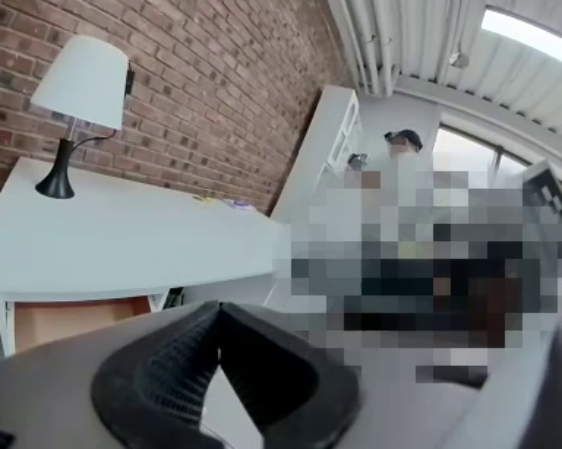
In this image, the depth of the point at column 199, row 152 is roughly 1048 millimeters.
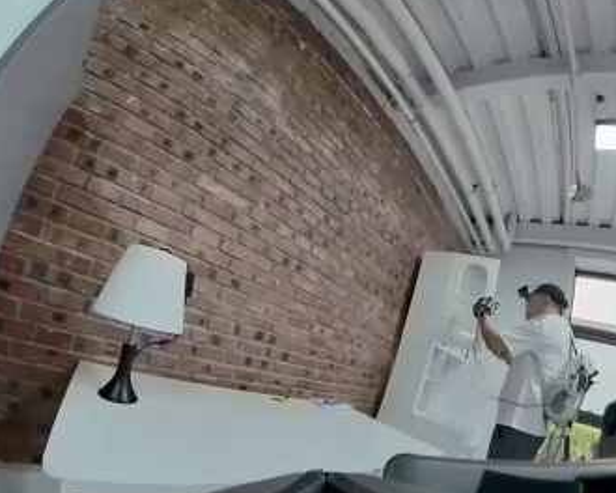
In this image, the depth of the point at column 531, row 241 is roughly 2610 millimeters.
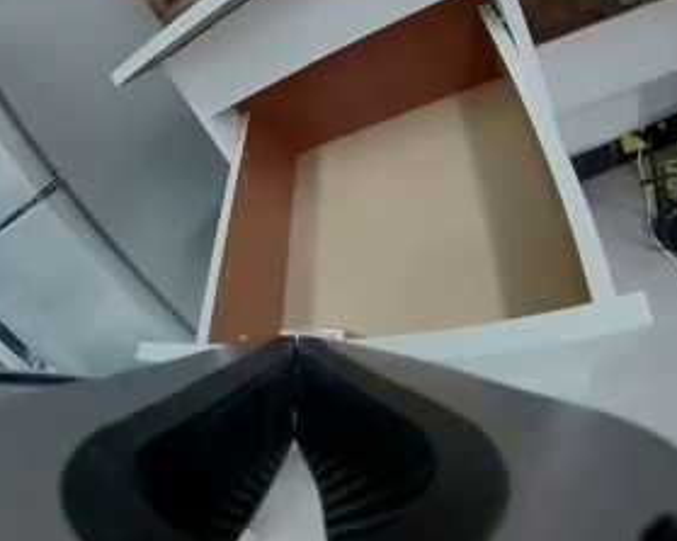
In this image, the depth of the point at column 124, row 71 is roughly 261 millimeters.
